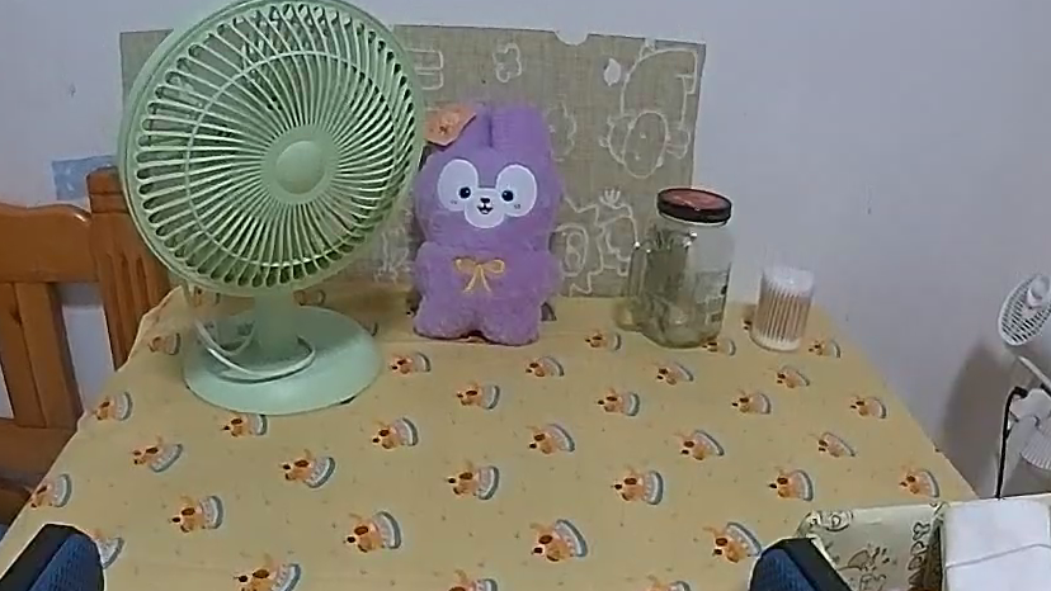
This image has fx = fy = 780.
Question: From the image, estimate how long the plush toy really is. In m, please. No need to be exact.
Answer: Somewhere around 0.22 meters.

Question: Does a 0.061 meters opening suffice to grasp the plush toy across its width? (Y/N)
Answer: N

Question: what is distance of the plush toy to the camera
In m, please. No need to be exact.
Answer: The plush toy sits about 0.70 meters away.

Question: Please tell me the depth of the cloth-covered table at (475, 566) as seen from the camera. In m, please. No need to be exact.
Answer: Depth: 0.46 meters.

